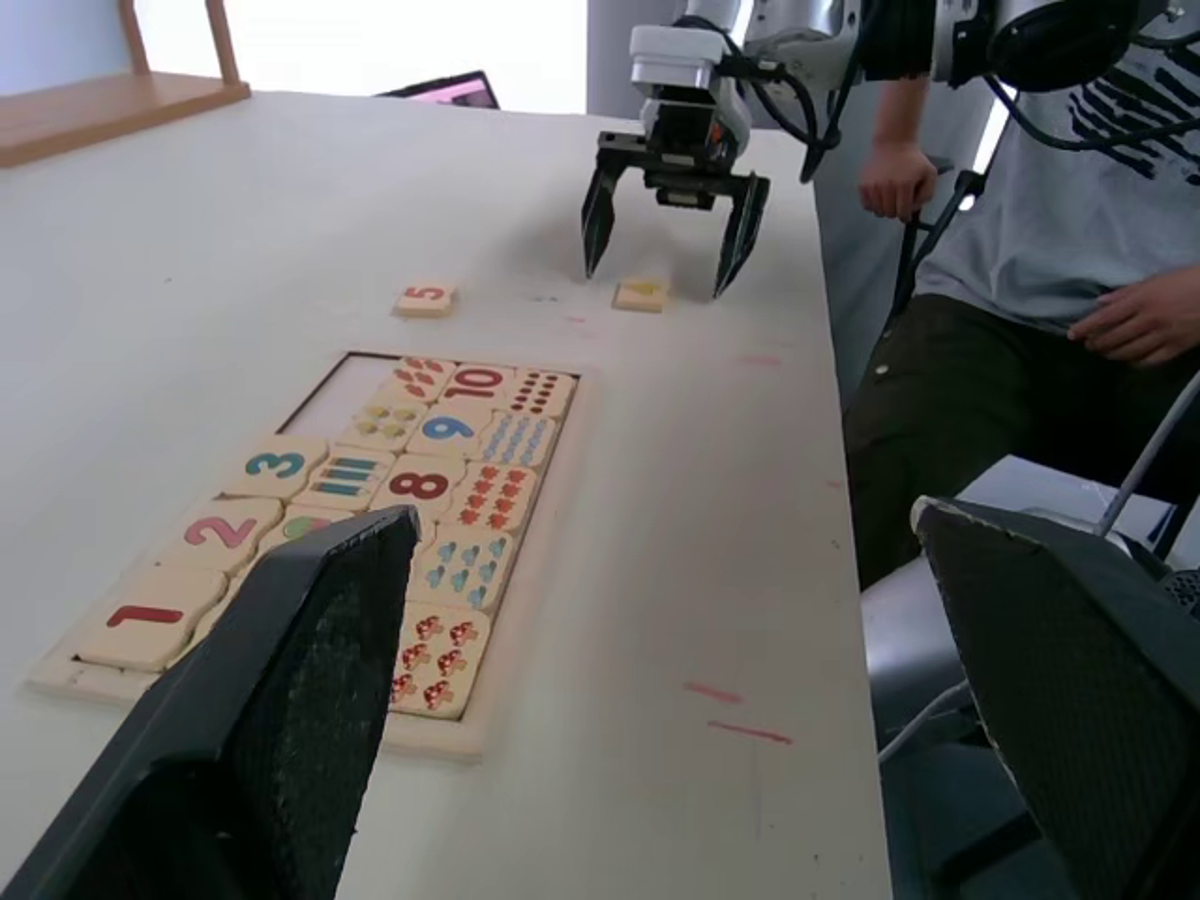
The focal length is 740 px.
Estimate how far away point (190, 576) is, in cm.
22.7
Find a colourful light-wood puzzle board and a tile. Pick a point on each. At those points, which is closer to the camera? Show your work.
Colourful light-wood puzzle board: pixel (469, 441), depth ≈ 29.2 cm
Tile: pixel (143, 636), depth ≈ 20.7 cm
Comparison: 20.7 < 29.2
Answer: tile
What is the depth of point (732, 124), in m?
0.410
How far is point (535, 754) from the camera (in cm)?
18.9
